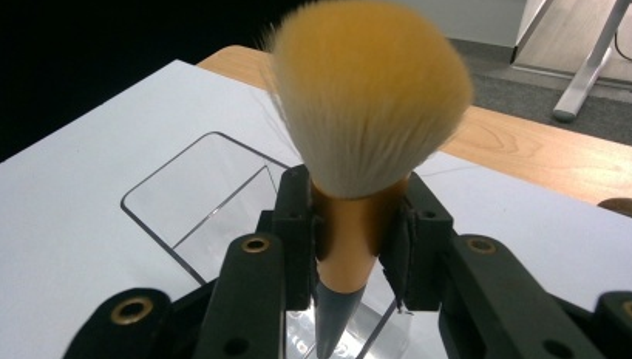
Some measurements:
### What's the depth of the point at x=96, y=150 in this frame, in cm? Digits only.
37.0

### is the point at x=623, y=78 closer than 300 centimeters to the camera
yes

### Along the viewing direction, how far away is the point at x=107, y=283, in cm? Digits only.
25.0

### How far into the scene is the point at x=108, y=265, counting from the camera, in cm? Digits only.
26.1

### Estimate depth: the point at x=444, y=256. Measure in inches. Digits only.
3.0

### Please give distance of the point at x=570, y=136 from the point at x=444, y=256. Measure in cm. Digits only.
30.5

